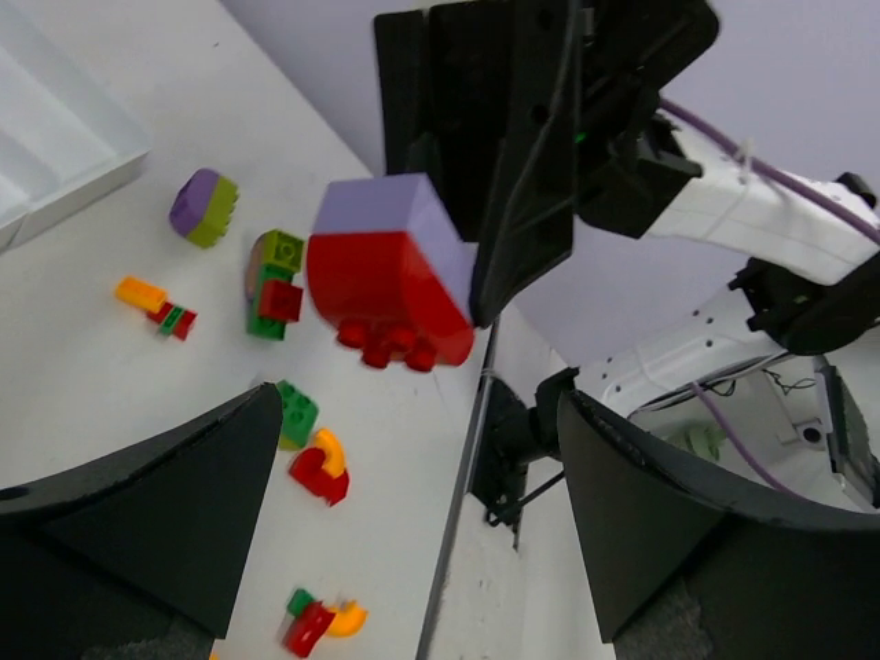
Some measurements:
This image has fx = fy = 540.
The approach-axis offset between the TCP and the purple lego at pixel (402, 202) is 39 millimetres.
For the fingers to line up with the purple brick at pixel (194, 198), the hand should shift 204 millimetres to the left.
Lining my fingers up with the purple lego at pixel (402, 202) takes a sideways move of 4 millimetres to the left.
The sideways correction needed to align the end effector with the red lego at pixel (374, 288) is 12 millimetres to the left.
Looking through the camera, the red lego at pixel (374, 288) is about 148 millimetres away.
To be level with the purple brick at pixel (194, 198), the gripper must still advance 291 millimetres.
